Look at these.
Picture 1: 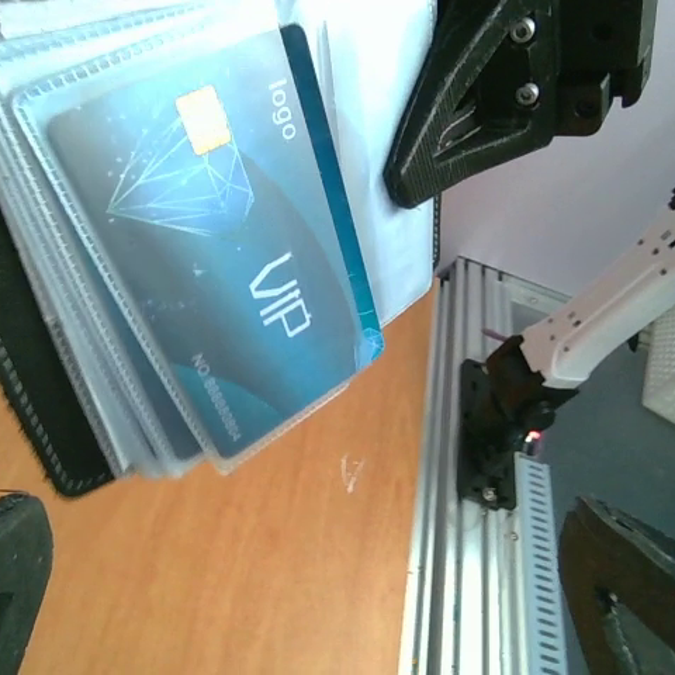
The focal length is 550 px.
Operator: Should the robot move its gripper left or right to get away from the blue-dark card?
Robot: Right
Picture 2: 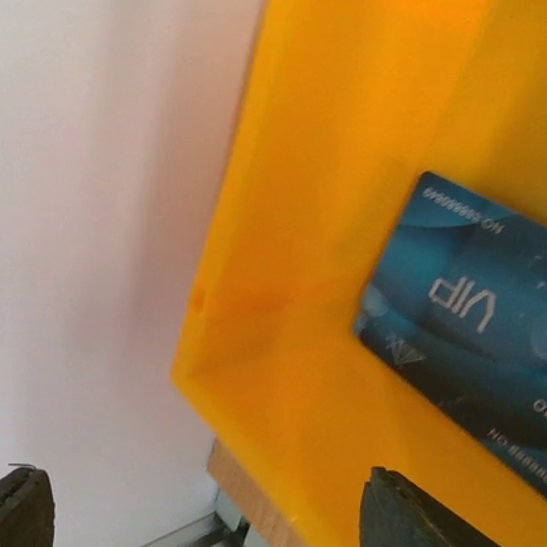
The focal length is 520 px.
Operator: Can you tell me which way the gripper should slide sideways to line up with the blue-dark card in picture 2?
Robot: Right
